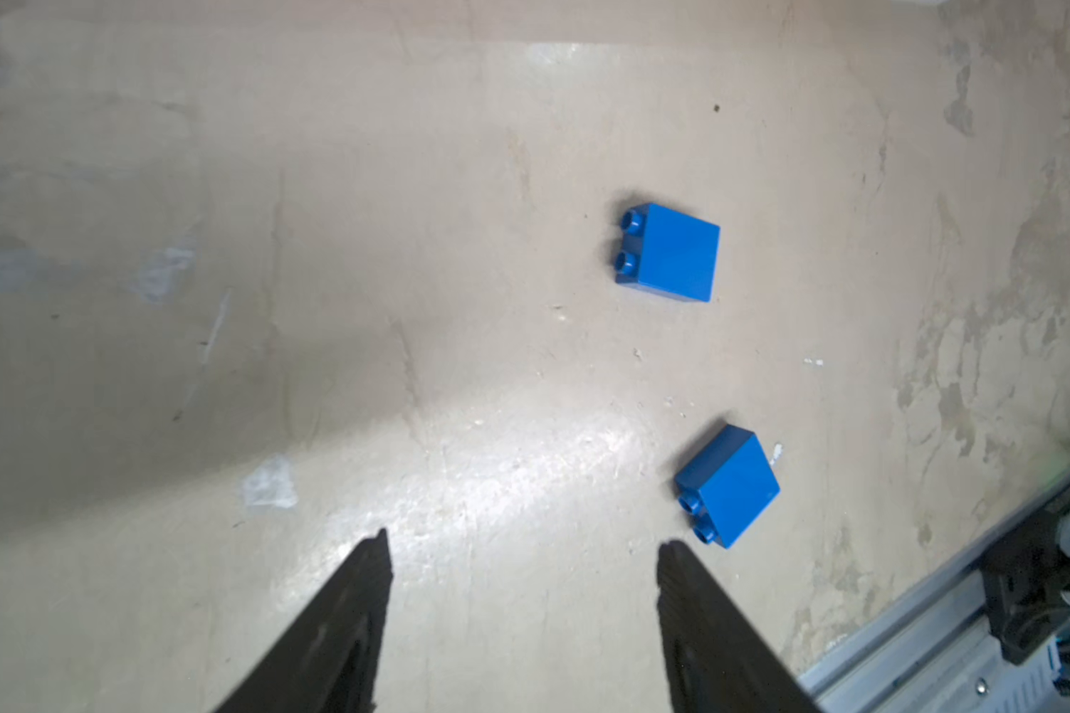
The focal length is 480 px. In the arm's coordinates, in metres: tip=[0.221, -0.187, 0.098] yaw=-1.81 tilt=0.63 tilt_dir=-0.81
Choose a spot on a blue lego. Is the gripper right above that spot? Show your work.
Blue lego: at (665, 261)
Going straight down, the gripper lands at: (433, 459)
Gap right in the picture ≈ 0.090 m
Gap up in the picture ≈ 0.069 m
Picture right, in the arm's axes = (cos(yaw), sin(yaw)) = (cos(-1.81), sin(-1.81)) = (-0.237, -0.972)
Picture up, in the arm's axes = (-sin(yaw), cos(yaw)) = (0.972, -0.237)
Move = gap right × picture right + gap up × picture up = 0.090 × (-0.237, -0.972) + 0.069 × (0.972, -0.237) = (0.046, -0.104) m
New position = tip + move = (0.221, -0.187) + (0.046, -0.104) = (0.267, -0.291) m
Distance to move = √(0.046² + (-0.104)²) = 0.114 m
Lined up (within 0.02 m)? 0.114 ≥ 0.02, so no
